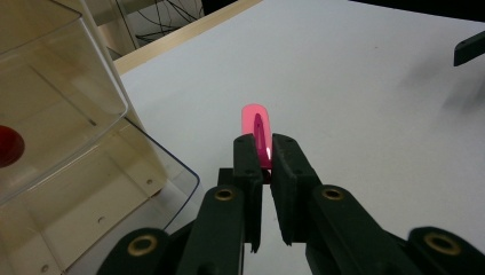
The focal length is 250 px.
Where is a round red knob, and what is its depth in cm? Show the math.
Position in the image: (13, 144)
Edges: (12, 130), (12, 163)
Apparent span = 163 - 130 = 33 px
Real span ≈ 1.3 cm
Depth = focal length · real span / apparent span = 250 · 1.3 / 33 = 9.8 cm
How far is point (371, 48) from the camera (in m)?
0.388
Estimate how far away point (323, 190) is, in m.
0.071
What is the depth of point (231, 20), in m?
0.507
